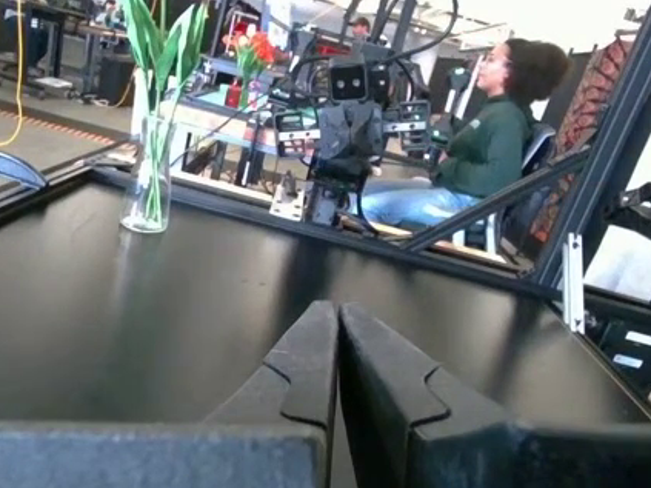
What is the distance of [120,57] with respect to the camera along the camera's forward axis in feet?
17.454

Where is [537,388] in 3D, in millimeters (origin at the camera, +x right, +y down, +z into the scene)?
(213, 146, 515)

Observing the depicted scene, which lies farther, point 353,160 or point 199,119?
point 199,119

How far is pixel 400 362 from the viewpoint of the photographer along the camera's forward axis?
0.076m

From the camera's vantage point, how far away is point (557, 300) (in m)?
0.791

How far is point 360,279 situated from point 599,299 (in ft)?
1.373

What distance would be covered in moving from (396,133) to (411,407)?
1.887 ft

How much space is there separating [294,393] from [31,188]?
65.4 cm

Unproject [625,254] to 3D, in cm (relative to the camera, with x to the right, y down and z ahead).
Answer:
(165.8, 5.9, 285.6)

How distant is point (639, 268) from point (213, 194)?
2.625 m

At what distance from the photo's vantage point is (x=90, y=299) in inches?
17.10

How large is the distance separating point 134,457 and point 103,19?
6109mm

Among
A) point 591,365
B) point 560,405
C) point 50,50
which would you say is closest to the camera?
point 560,405

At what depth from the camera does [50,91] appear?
5.149 metres

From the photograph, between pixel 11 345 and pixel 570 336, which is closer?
pixel 11 345

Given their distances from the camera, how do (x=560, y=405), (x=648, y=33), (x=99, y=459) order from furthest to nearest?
(x=648, y=33) → (x=560, y=405) → (x=99, y=459)

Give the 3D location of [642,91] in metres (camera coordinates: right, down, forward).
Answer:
(0.431, -0.208, 0.701)

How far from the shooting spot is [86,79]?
5282mm

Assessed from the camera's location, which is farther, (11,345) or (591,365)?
(591,365)

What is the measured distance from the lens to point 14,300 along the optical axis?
399 mm

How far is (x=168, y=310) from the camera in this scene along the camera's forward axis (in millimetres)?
455

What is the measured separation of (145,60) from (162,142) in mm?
96

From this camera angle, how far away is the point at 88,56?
5191mm
